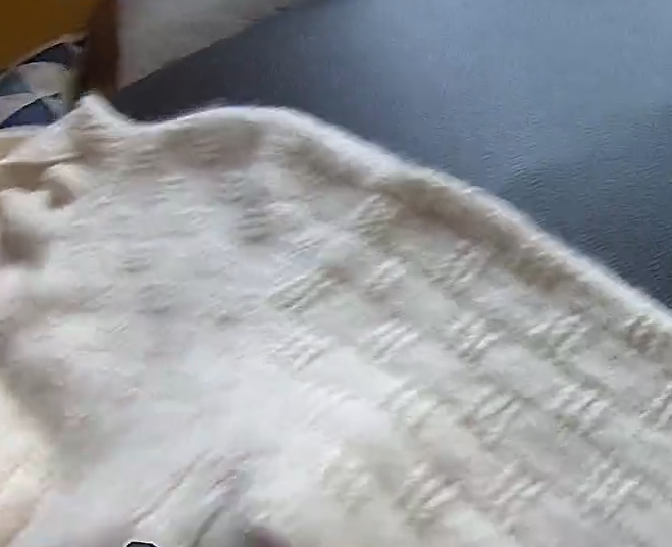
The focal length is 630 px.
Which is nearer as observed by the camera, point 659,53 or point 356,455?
point 356,455

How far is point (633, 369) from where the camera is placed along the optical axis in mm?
160

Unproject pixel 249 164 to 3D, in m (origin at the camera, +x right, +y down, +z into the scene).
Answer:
(-0.035, -0.044, 0.249)

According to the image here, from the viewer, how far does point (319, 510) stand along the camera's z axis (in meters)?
0.153

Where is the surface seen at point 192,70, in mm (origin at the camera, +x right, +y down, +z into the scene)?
(-86, -119, 349)

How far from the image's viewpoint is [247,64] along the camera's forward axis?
0.327 metres

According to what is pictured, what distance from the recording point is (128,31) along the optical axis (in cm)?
66.0

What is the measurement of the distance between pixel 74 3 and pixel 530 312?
0.900 meters

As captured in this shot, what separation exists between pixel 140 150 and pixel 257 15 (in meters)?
0.396

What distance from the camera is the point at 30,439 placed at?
206 mm

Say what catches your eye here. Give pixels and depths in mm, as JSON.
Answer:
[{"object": "sweater", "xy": [154, 362], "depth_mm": 209}]

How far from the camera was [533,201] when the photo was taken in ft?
0.679

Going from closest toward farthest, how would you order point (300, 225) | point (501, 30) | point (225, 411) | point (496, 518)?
1. point (496, 518)
2. point (225, 411)
3. point (300, 225)
4. point (501, 30)

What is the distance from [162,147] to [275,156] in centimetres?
6.7

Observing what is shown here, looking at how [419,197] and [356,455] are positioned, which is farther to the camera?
[419,197]

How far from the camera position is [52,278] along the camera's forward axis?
0.848ft

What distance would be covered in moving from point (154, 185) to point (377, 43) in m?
0.125

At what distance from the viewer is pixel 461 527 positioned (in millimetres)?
148
